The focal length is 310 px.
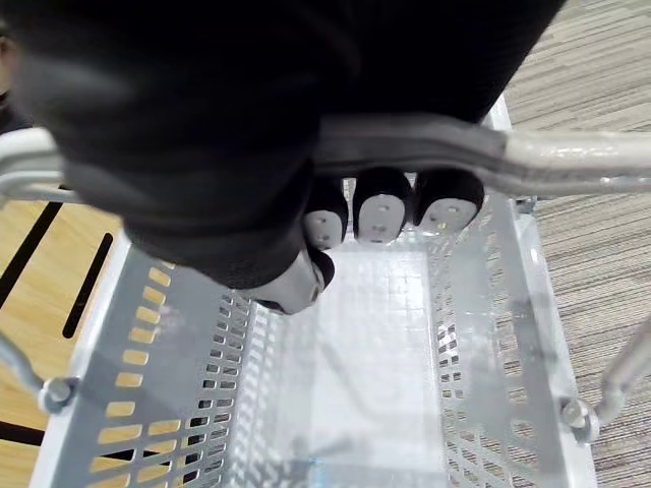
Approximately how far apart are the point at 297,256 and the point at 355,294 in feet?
0.99

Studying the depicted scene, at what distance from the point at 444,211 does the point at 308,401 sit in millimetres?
313

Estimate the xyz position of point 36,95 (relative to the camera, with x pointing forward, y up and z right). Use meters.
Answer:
(0.043, 0.023, -0.040)

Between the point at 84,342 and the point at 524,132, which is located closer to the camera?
the point at 524,132

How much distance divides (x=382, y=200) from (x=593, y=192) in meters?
0.05

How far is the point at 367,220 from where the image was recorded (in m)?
0.09

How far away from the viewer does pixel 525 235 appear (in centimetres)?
16.1

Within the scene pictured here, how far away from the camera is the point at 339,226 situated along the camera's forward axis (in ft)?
0.31

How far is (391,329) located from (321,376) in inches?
3.76

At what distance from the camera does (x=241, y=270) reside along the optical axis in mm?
76

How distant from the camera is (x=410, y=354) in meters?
0.34

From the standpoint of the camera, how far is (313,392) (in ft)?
1.12

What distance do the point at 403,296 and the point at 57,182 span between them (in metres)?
0.34

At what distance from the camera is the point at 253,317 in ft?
1.25

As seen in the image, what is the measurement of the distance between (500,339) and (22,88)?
0.22 m

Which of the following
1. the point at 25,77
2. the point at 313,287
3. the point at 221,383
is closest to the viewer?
the point at 25,77

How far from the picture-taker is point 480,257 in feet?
0.72

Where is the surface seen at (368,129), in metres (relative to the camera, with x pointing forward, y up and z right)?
(0.070, 0.029, 0.012)

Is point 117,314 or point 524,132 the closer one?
point 524,132

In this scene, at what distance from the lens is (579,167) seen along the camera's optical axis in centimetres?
6.9

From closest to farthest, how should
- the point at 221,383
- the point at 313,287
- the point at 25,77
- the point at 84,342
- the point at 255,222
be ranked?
the point at 25,77
the point at 255,222
the point at 313,287
the point at 84,342
the point at 221,383

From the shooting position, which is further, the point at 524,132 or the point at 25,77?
the point at 524,132

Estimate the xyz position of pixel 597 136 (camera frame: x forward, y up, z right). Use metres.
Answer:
(0.068, 0.027, 0.063)
